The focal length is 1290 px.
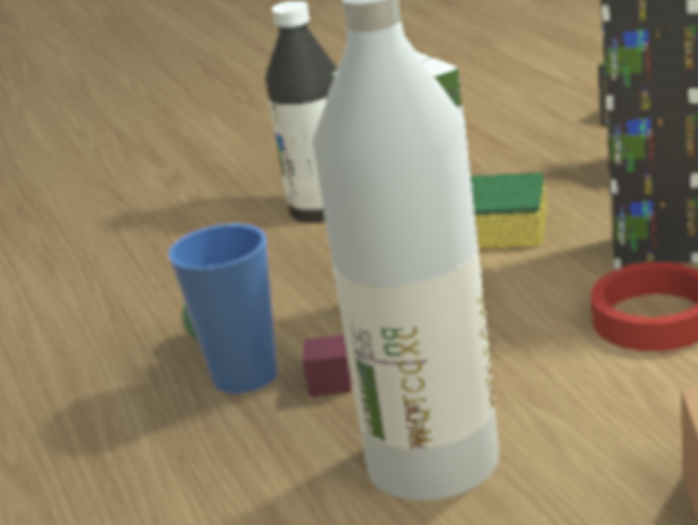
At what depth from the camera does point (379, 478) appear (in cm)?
82.2

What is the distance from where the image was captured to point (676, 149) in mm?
991

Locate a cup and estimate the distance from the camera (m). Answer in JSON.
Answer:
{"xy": [229, 302], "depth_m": 0.915}

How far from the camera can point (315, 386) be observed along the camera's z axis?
934 mm

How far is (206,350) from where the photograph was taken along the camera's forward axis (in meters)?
0.947

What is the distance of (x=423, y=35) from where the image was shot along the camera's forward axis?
1.680m

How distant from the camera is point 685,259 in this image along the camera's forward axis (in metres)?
1.033

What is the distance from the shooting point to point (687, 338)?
921 millimetres

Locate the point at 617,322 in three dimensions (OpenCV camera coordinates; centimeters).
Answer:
(19.5, 4.4, 92.9)

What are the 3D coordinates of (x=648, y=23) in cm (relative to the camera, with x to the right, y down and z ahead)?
(22.2, -17.6, 94.9)

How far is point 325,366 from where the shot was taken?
92.6 cm

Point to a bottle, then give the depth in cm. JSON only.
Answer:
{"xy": [297, 106], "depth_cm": 115.5}
